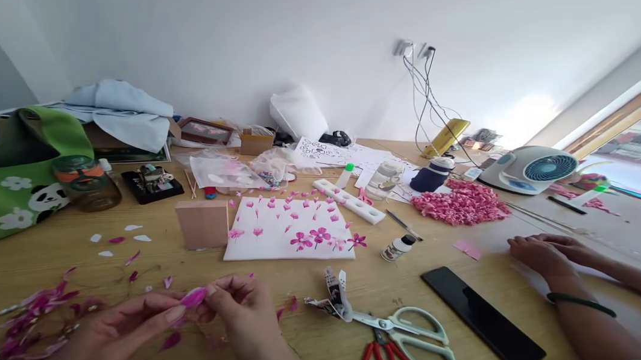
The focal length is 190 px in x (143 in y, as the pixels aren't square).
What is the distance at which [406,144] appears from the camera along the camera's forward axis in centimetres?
152.2

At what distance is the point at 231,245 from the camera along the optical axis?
1.205 feet

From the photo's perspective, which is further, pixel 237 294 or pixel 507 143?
pixel 507 143

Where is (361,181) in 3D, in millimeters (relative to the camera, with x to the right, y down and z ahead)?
(158, 6, 772)

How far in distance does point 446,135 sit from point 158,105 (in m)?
1.404

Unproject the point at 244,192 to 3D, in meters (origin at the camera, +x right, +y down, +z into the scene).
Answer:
(-0.221, 0.048, 0.526)

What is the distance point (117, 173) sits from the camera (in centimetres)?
47.1

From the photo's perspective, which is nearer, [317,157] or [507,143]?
[317,157]

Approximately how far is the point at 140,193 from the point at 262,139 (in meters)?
0.474

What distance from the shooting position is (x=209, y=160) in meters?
0.589

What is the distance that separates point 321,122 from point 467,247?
914 mm

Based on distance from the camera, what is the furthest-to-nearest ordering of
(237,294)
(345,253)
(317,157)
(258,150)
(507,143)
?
(507,143)
(317,157)
(258,150)
(345,253)
(237,294)

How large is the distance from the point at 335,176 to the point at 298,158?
193mm

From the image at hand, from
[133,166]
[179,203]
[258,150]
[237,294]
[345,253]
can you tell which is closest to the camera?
[237,294]

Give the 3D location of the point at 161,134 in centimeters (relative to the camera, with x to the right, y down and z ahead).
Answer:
(-49.2, -18.8, 51.8)

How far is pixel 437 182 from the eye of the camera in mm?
784

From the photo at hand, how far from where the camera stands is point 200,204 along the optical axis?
295 mm

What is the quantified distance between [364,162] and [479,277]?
0.646 meters

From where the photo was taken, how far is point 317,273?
0.384 meters

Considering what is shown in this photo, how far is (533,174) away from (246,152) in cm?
127.4

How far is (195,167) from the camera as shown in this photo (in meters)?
0.514

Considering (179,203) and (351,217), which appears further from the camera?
(351,217)

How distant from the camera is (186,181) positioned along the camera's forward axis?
54.3 cm
